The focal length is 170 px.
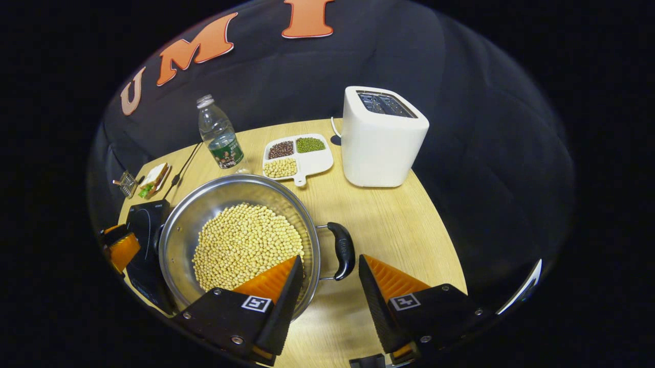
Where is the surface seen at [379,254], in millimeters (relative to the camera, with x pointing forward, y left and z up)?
(221, -78, -115)

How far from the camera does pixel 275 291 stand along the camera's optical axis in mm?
83

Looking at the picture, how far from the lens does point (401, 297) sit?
0.210ft

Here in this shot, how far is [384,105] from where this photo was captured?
25.6 centimetres

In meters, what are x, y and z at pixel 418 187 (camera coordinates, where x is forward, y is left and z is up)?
(0.312, -0.191, 0.001)

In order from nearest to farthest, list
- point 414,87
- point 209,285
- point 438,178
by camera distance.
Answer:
point 209,285 → point 414,87 → point 438,178

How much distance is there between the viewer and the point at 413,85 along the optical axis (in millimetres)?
444

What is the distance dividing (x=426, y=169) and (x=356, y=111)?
0.617 metres

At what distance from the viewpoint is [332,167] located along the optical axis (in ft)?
1.159

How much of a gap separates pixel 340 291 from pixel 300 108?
612mm

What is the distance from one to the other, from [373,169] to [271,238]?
0.210 meters

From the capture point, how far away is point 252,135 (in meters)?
0.482

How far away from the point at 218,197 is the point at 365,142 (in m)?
0.268

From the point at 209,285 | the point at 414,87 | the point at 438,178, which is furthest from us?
the point at 438,178

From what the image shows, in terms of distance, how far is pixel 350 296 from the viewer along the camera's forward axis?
0.178 m

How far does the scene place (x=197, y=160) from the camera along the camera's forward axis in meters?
0.403

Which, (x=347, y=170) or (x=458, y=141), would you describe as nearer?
(x=347, y=170)

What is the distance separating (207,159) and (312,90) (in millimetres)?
437

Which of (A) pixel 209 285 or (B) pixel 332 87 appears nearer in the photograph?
(A) pixel 209 285

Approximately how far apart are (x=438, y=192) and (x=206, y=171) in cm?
90.3

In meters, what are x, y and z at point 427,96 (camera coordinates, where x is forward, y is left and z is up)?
(0.473, -0.396, 0.414)

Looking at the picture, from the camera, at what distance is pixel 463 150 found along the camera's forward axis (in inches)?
18.52

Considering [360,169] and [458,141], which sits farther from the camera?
[458,141]
